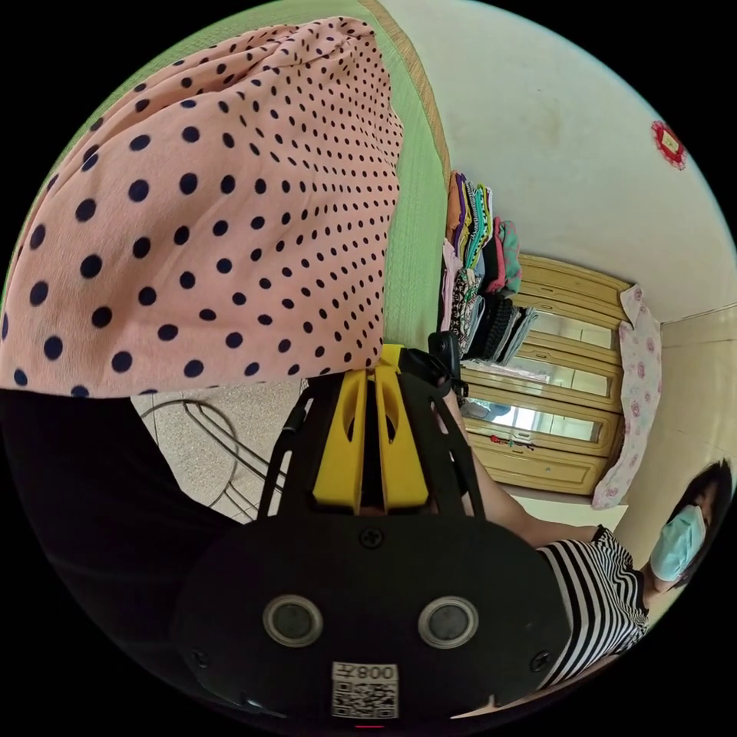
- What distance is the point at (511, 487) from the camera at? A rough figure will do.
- 1.5 m
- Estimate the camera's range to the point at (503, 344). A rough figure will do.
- 1.2 m
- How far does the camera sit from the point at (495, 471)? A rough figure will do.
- 1.6 m
